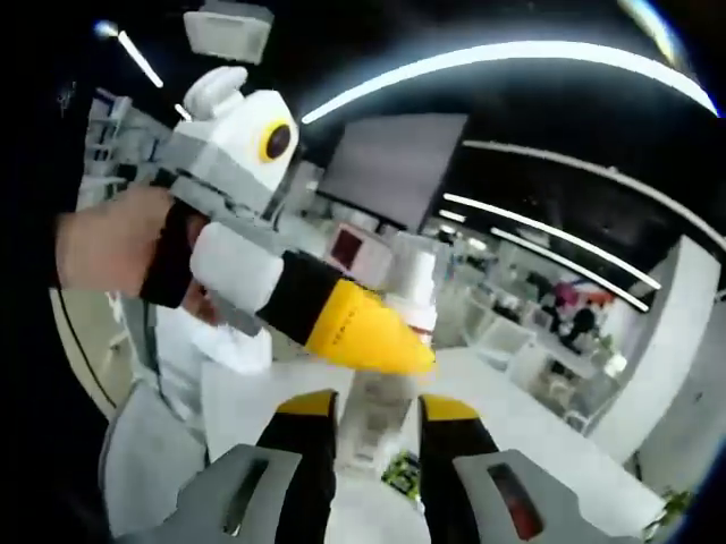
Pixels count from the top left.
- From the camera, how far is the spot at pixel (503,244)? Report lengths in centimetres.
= 464
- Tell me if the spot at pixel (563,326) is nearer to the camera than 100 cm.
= Nope
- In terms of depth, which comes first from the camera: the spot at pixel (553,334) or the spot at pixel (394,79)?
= spot at pixel (394,79)
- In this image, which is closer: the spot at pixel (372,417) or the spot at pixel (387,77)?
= spot at pixel (372,417)
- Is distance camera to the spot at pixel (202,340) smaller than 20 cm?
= Nope
